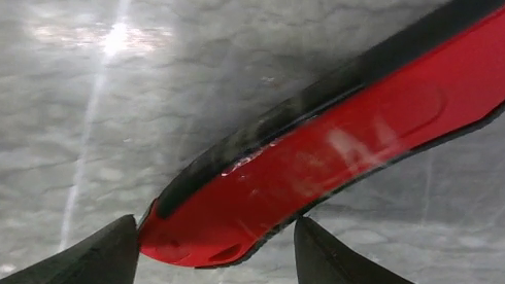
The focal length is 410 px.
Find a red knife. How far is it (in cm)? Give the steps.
Location: (356, 129)
Endpoints: (326, 73), (382, 168)
Size in pixels = sqrt((382 - 326)^2 + (168 - 73)^2) = 110 px
Physical size: about 3.1 cm
Depth = focal length * physical size / size in pixels = 410 * 3.1 / 110 = 11.6 cm
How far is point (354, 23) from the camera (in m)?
0.114
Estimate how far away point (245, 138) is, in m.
0.121
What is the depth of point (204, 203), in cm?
12.8
